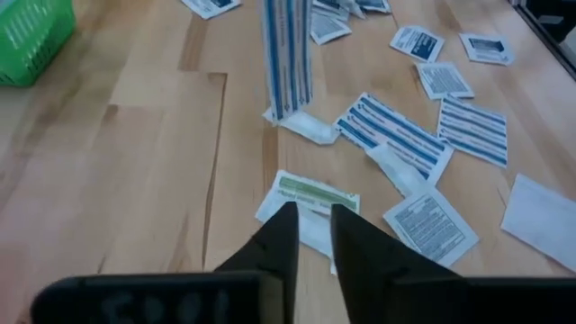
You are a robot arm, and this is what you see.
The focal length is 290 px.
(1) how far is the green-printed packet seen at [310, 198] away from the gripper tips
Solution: 8.7 centimetres.
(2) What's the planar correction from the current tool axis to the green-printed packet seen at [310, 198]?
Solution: 0.3 centimetres to the right / 3.3 centimetres down.
